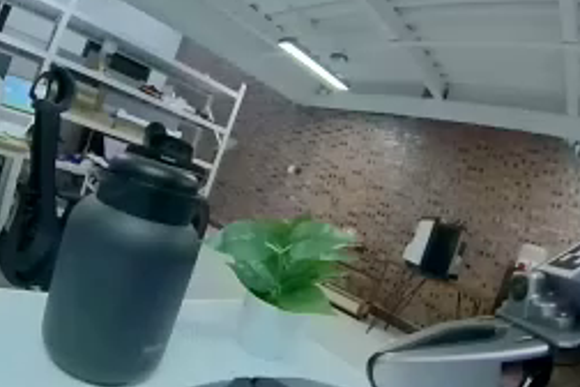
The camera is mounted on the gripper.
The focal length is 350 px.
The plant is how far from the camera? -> ~484 mm
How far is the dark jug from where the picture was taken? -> ~293 mm
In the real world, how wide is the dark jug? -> ~124 mm
